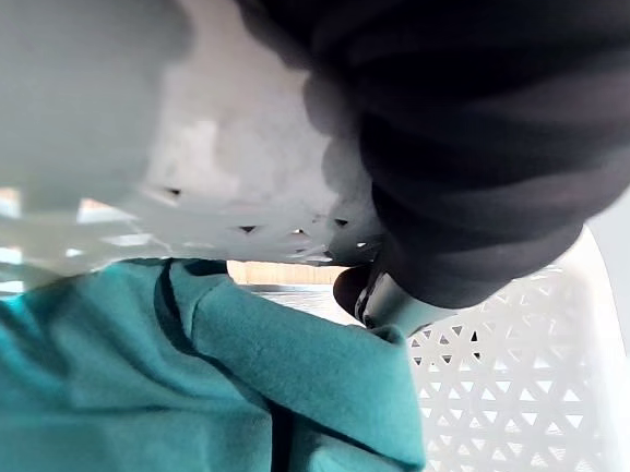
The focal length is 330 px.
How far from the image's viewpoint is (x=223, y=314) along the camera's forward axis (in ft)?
0.282

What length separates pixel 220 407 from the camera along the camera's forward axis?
3.35 inches

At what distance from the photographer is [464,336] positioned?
0.483ft

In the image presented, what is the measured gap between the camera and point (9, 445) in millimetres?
76

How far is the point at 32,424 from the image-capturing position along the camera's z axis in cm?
7.9

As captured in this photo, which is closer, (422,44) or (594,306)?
(422,44)

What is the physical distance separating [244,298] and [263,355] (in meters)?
0.016

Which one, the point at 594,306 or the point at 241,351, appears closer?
the point at 241,351

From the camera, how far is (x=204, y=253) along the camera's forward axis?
0.083 m

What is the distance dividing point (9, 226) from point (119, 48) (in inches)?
1.74

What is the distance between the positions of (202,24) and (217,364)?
75 mm

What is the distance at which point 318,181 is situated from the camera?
6.8 cm

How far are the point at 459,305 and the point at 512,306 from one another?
0.078 metres

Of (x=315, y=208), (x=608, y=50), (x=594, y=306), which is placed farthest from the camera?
(x=594, y=306)

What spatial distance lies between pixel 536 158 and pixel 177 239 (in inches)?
2.81

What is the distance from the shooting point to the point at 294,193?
0.227 ft

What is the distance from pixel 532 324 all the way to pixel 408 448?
83 millimetres

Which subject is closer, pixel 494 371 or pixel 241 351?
pixel 241 351

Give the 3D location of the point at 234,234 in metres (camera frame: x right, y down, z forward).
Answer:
(-0.019, 0.000, 0.078)

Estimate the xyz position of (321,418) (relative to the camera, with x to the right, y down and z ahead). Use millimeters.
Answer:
(2, 45, 78)

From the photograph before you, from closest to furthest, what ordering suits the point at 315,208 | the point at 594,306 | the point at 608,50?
the point at 608,50 → the point at 315,208 → the point at 594,306

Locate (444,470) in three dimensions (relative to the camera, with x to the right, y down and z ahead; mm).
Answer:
(62, 112, 148)

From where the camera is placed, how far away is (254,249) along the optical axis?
82 millimetres
